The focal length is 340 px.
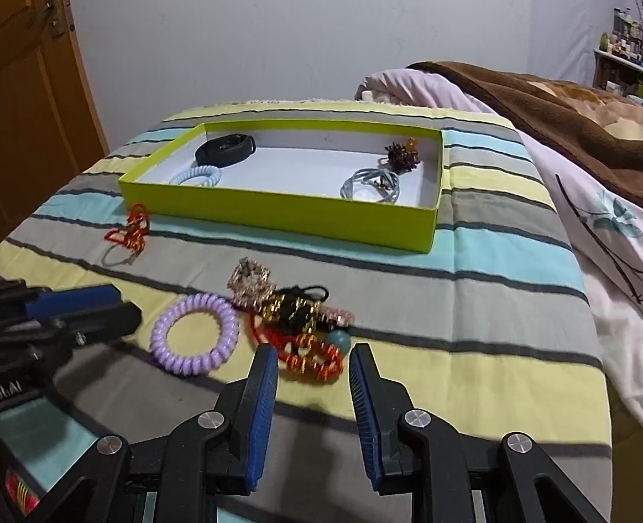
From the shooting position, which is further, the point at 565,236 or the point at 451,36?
the point at 451,36

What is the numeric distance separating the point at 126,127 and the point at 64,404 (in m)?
1.439

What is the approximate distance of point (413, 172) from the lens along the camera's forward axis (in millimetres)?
297

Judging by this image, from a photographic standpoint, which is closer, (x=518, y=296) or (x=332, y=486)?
(x=332, y=486)

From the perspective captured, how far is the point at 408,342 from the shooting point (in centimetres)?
16.6

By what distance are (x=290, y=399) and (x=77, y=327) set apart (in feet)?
0.345

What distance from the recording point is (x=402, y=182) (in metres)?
0.284

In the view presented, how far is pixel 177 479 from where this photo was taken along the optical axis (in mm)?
55

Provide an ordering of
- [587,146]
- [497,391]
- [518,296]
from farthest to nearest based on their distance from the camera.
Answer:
[587,146] > [518,296] > [497,391]

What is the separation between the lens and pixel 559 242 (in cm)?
21.2

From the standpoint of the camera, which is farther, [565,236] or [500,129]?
[500,129]

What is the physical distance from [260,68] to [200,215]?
3.976 feet

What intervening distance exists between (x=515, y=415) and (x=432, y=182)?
0.688 feet

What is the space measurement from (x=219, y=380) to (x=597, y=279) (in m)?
0.432

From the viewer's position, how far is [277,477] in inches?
4.65

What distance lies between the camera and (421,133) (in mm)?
307

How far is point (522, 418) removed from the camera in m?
0.124

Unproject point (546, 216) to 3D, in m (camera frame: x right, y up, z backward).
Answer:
(0.186, 0.038, -0.235)

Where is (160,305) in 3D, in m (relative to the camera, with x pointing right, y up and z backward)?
(-0.102, -0.027, -0.198)

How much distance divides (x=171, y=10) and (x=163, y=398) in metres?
1.407

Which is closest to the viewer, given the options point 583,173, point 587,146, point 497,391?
point 497,391

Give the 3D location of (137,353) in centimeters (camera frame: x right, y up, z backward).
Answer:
(-10.4, -5.2, -16.8)

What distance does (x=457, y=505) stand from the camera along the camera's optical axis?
4.9 cm
